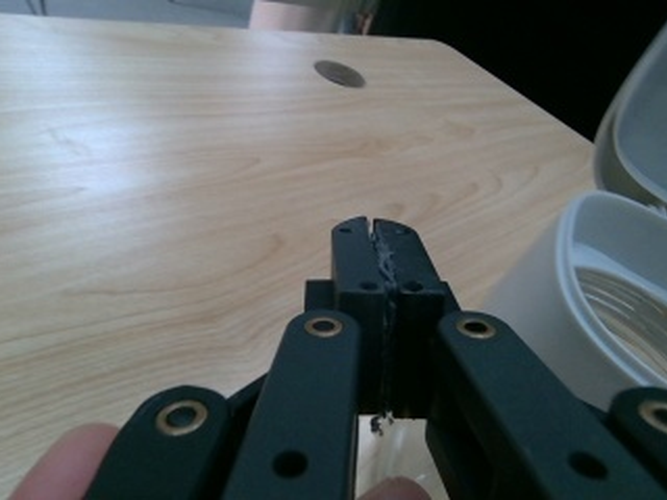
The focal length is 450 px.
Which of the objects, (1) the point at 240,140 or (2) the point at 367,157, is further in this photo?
(2) the point at 367,157

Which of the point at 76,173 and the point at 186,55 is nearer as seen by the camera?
the point at 76,173

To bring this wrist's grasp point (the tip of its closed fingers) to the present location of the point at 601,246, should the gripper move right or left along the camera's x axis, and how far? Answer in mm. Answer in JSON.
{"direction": "right", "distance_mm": 73}

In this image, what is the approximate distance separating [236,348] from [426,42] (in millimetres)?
520

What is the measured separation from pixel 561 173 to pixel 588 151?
4.15 inches

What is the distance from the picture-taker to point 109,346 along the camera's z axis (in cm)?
15.8

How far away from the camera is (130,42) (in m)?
0.322

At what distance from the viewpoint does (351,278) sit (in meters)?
0.087

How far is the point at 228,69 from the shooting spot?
34.0 centimetres

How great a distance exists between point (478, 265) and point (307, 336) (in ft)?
0.701

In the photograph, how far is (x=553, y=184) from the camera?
1.261 feet

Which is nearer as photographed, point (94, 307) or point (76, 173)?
point (94, 307)

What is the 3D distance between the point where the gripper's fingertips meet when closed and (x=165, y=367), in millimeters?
92

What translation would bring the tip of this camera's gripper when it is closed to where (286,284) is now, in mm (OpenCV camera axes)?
(-29, 14, 94)

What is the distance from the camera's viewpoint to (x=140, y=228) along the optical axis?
0.202 metres

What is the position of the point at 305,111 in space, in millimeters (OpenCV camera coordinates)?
(-21, -102, 332)

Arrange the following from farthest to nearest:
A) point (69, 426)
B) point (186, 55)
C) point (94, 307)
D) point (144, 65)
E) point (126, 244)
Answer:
point (186, 55), point (144, 65), point (126, 244), point (94, 307), point (69, 426)

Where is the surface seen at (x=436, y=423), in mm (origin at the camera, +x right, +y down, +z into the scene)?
(18, 31, 80)

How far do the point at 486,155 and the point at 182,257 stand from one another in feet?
0.924

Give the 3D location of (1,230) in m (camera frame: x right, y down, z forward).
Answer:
(-0.132, -0.008, 0.176)

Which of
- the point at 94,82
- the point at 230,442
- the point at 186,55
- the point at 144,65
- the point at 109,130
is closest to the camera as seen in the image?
the point at 230,442

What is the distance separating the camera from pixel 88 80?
10.65 inches

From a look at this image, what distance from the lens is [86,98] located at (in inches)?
10.11

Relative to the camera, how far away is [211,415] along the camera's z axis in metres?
0.059

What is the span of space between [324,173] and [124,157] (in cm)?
11.4

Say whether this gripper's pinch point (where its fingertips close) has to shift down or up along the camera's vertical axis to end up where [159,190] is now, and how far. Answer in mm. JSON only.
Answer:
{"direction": "up", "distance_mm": 31}

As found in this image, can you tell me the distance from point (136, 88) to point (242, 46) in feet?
0.421
